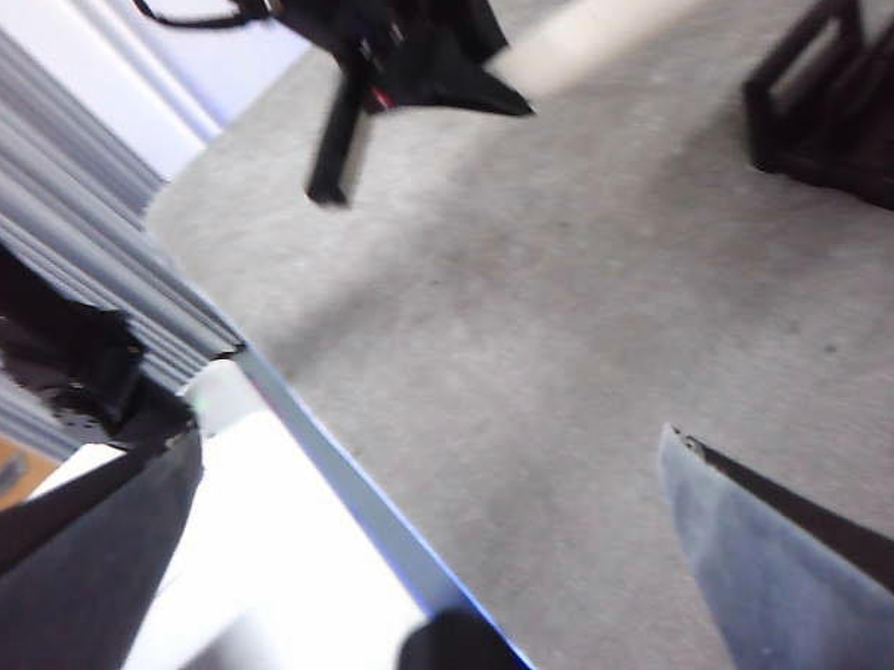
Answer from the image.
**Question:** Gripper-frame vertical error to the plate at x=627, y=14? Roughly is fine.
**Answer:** 0.09 meters up

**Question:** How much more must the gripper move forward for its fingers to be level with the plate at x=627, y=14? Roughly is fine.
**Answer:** 0.25 meters

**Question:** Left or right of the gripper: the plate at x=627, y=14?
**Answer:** Right

